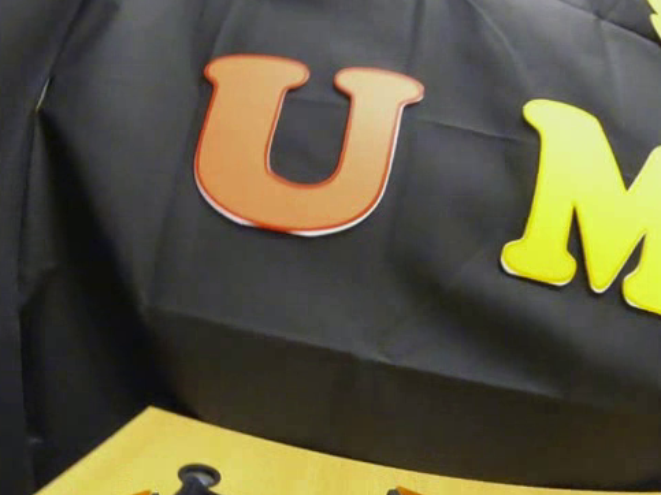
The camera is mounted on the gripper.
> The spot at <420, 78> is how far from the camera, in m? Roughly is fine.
0.54 metres or so.
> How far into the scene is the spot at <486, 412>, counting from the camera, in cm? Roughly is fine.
Roughly 52 centimetres from the viewpoint.
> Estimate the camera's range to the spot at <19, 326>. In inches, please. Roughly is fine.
21 inches.
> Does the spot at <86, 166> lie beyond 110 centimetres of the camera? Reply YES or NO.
NO
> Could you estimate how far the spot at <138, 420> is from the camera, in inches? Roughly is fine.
Depth: 20 inches.
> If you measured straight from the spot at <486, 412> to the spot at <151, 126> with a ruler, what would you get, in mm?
Roughly 628 millimetres in a straight line.
